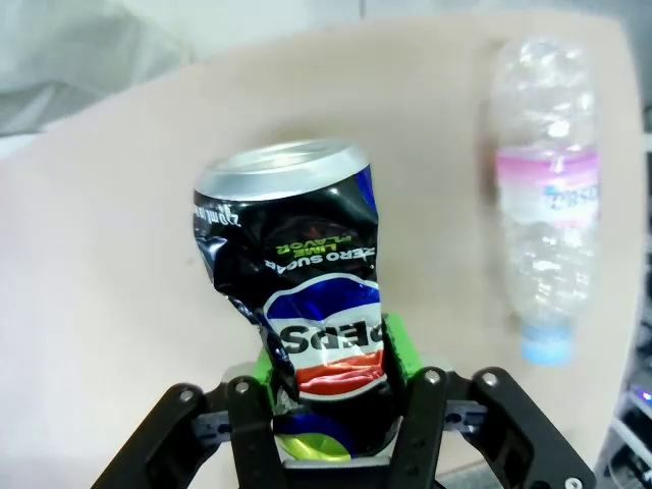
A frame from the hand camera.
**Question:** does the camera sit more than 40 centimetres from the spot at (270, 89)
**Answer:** No.

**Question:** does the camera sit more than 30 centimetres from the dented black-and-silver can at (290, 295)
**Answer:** No.

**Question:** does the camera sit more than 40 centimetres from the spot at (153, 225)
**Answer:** No.

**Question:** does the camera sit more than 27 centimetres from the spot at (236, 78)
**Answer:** No.

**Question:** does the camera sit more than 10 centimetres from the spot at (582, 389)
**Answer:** Yes.

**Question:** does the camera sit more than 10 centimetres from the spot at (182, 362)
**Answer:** Yes.

